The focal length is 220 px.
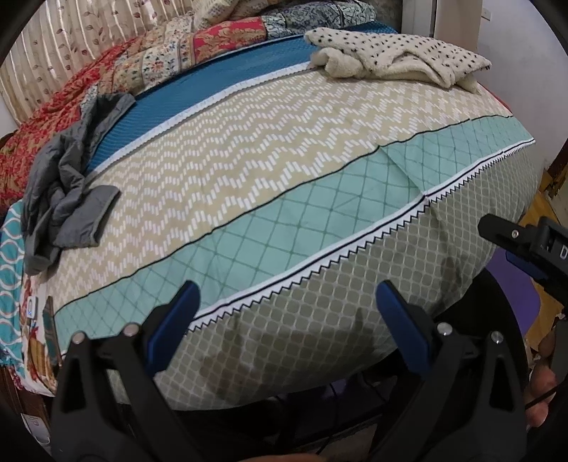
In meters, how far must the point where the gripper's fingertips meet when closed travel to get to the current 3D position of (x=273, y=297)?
0.066

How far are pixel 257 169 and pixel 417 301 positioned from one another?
0.750 ft

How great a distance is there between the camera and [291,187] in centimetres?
23.8

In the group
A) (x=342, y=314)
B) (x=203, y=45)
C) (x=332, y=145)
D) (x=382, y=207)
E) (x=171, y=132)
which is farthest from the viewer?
(x=203, y=45)

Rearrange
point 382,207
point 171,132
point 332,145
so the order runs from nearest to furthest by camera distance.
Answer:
point 382,207, point 332,145, point 171,132

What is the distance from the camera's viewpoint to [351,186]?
0.226 metres

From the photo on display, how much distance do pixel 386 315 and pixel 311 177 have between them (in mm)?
174

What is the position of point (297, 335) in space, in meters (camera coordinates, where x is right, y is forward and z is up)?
(0.009, 0.168, -0.094)

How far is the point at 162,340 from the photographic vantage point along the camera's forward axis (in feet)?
0.219

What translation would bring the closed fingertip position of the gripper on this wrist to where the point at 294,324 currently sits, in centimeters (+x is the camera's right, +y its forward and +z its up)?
(0.7, 4.3, -5.1)

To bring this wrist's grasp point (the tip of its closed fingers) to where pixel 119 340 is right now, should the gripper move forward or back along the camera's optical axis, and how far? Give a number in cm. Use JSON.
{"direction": "back", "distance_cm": 7.6}

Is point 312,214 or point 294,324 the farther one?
point 312,214

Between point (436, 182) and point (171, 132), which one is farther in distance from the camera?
point (171, 132)

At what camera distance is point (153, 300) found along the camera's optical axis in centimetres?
20.3

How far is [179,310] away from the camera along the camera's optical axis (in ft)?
0.278

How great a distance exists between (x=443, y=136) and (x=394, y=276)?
0.749ft

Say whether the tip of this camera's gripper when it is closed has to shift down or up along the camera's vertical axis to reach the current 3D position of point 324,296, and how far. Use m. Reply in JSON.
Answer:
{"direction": "down", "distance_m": 0.027}

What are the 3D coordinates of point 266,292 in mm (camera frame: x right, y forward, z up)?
(-18, 192, -61)

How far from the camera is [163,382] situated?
0.152 metres

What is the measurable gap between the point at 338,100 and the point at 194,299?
0.345 m

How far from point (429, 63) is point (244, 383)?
0.587 meters

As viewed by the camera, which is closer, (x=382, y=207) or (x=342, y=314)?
(x=342, y=314)

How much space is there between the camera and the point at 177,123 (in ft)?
1.227

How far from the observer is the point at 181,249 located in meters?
0.230

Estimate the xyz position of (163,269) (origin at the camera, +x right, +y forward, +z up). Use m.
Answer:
(-0.142, 0.221, -0.051)

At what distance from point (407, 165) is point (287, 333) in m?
0.224

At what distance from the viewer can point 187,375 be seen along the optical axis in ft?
0.516
